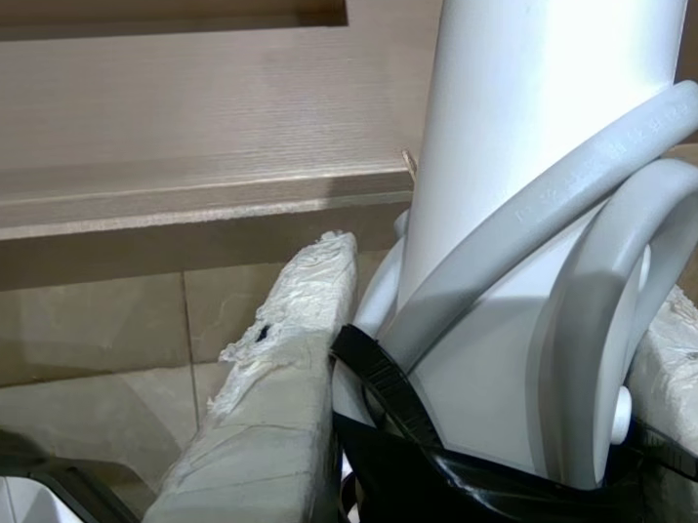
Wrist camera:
### Need depth of pixel (238,138) from the camera.
1: 1.04 meters
2: 0.51 meters
3: 4.32 meters
4: 2.12 meters
2: 0.51 meters

### Pixel (146,326) or pixel (255,113), farther from camera?
1: pixel (146,326)
2: pixel (255,113)
1: pixel (146,326)

### For this image, determine the depth of pixel (380,102).
1: 1.82 meters
2: 0.52 meters
3: 0.79 meters
4: 1.20 meters
2: 0.52 meters

### distance camera pixel (206,63)
1: 0.51 meters
2: 0.32 meters
1: 0.51 meters

